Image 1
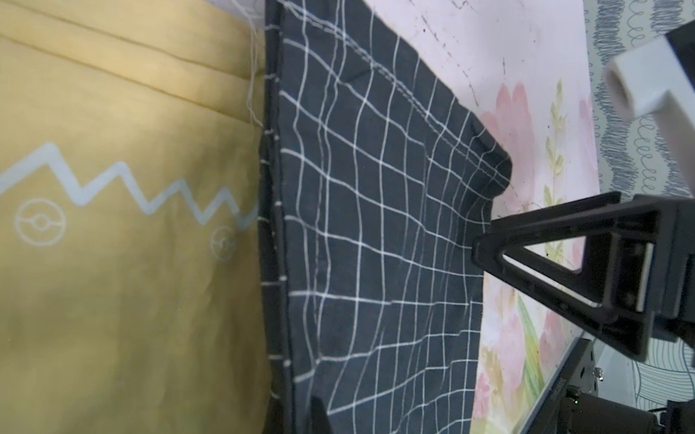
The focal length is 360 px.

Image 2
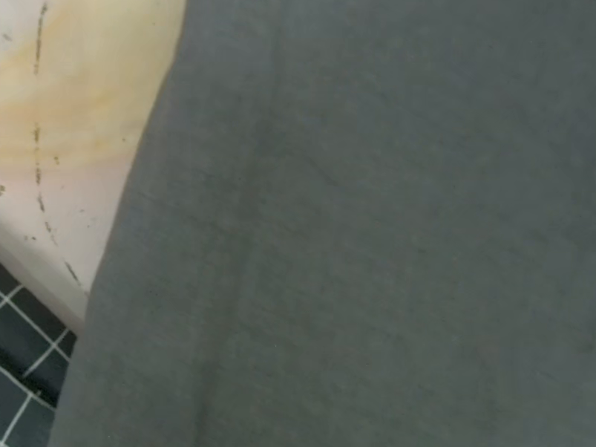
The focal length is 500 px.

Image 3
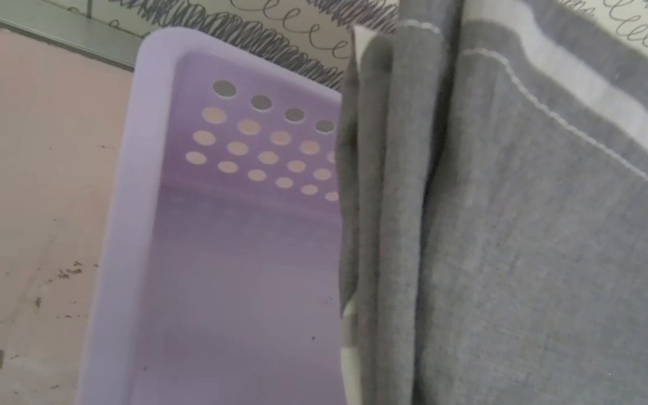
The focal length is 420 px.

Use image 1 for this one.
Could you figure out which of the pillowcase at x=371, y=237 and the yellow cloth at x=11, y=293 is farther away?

The pillowcase

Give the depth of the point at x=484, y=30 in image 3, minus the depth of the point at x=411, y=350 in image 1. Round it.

-8 centimeters

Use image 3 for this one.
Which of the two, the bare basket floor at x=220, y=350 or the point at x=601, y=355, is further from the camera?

The bare basket floor at x=220, y=350

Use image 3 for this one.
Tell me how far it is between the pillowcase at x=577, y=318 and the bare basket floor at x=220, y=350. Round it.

15 centimeters

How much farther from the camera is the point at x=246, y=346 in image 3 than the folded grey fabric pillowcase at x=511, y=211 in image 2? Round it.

5 centimeters

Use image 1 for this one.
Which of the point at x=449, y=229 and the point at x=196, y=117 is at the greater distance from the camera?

The point at x=449, y=229

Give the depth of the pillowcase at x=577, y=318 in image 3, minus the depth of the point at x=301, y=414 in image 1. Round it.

2 centimeters

